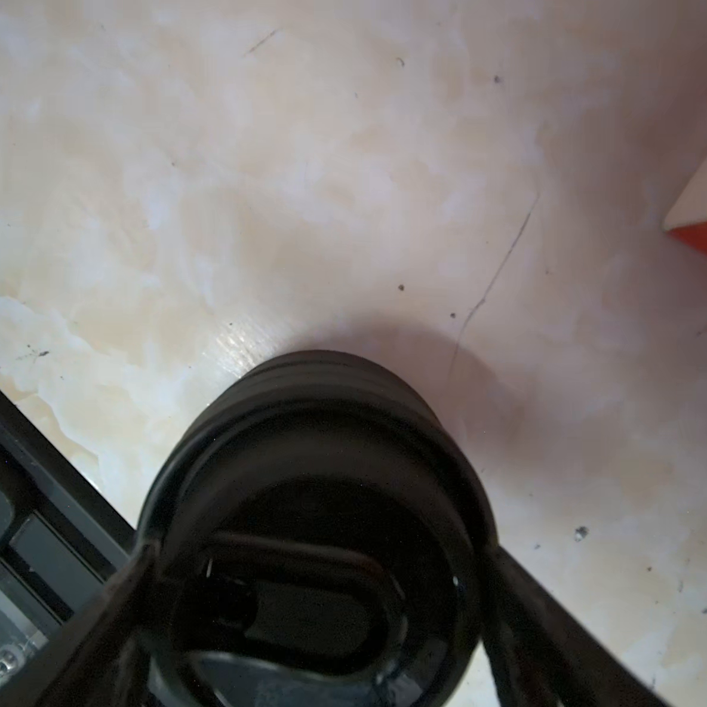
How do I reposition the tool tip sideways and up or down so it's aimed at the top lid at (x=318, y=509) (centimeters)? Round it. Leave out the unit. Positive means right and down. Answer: [0, -2]
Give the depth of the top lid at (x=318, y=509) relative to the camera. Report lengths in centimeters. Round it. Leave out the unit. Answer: 8
